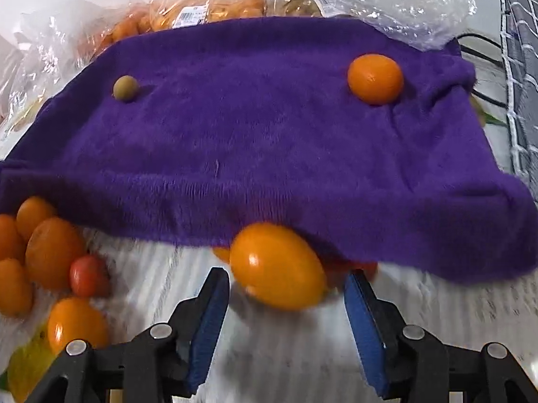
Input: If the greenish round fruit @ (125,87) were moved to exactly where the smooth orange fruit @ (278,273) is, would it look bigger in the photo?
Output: yes
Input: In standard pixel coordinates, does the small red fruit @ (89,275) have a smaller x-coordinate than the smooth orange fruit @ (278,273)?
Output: yes
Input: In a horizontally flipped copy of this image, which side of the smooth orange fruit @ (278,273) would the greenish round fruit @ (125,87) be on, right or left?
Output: right
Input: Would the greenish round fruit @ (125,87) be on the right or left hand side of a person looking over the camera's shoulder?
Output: left
